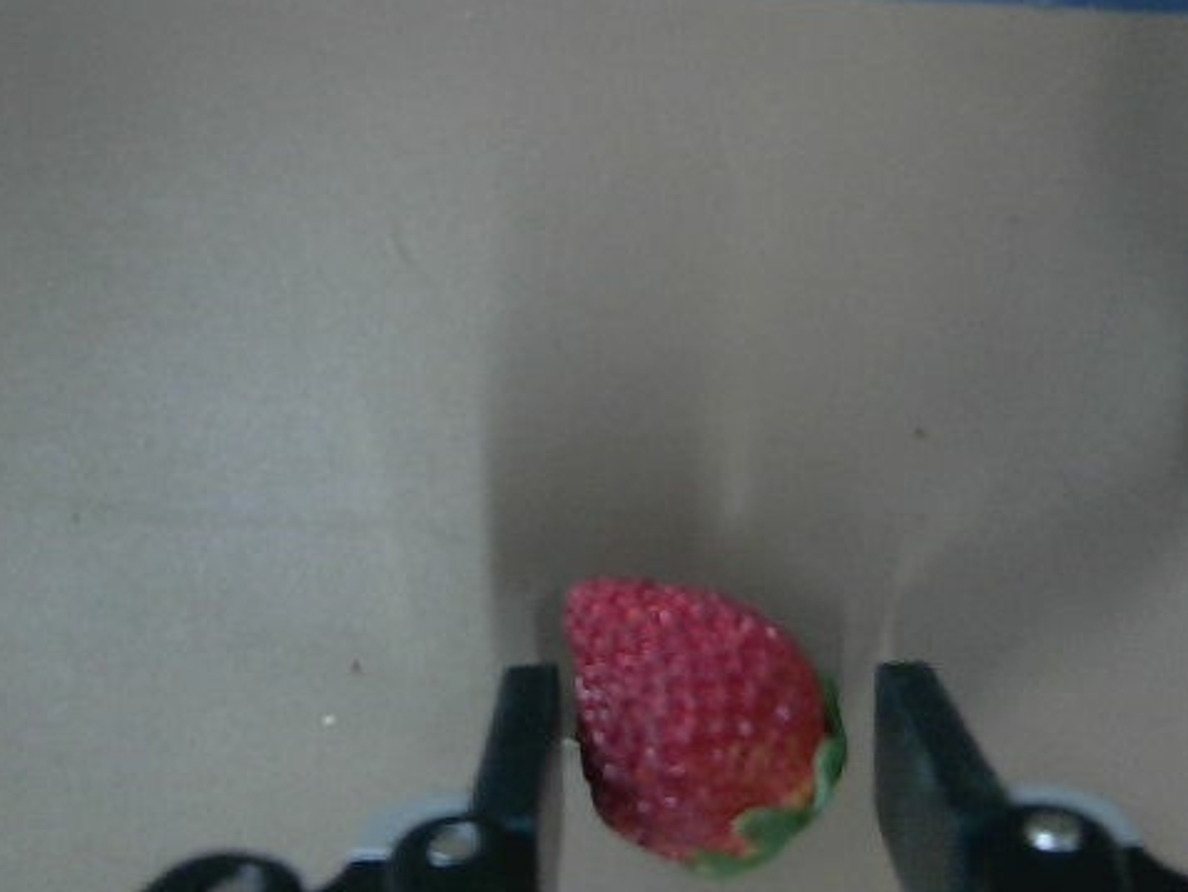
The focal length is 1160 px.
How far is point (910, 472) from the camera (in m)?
0.15
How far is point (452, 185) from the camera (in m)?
0.14
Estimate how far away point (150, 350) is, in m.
0.15
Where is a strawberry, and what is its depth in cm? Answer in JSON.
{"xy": [711, 723], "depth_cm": 13.3}
